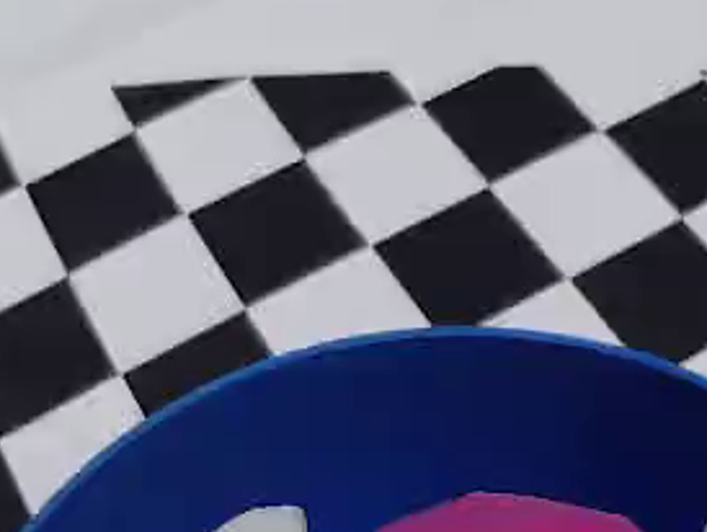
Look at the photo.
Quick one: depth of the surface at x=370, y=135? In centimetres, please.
~21.2 cm
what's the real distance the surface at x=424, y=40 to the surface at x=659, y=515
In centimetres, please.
~9.7 cm
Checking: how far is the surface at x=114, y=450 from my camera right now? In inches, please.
~5.4 in
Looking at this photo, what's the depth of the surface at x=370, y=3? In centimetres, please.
~22.9 cm
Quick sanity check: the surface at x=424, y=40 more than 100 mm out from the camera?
yes
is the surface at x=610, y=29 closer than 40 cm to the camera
yes
